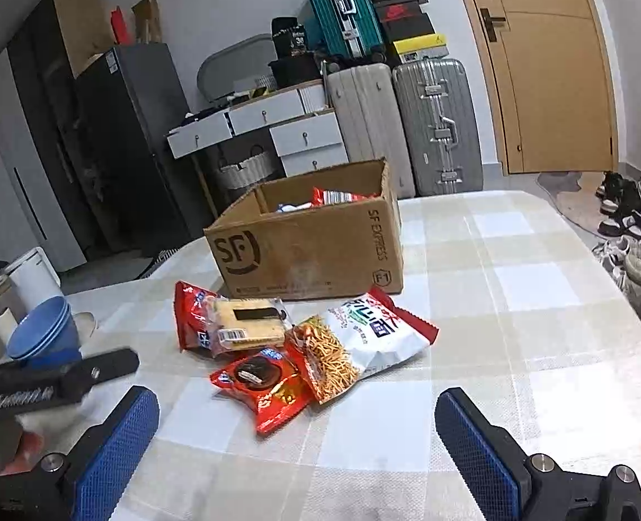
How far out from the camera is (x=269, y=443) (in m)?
0.231

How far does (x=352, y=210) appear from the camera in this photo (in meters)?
0.327

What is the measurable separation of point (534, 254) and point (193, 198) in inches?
89.31

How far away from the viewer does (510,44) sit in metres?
1.617

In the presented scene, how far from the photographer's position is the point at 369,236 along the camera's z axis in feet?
1.105

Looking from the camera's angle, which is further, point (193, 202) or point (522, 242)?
point (193, 202)

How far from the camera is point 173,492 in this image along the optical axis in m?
0.202

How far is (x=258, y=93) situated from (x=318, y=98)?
0.373 metres

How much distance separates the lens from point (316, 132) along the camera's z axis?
1746 mm

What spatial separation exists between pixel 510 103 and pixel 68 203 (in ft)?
11.956

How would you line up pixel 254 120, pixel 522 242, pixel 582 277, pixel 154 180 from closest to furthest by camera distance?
1. pixel 582 277
2. pixel 522 242
3. pixel 254 120
4. pixel 154 180

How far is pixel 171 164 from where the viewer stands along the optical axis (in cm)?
210.6

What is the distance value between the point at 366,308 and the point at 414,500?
0.158 meters

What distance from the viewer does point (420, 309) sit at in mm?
331

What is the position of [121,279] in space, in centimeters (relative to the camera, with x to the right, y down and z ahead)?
(-140.8, 11.1, 213.2)

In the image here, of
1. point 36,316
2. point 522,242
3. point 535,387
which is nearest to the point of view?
point 535,387

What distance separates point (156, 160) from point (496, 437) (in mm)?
2348

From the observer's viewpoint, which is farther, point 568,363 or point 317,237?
point 317,237

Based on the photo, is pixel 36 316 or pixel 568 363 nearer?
pixel 568 363

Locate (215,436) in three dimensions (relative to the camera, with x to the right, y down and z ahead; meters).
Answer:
(-0.087, 0.145, 0.247)

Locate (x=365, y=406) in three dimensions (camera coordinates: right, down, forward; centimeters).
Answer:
(3.6, 11.0, 24.3)

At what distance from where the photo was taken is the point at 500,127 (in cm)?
193.1

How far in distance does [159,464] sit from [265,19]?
2487 millimetres
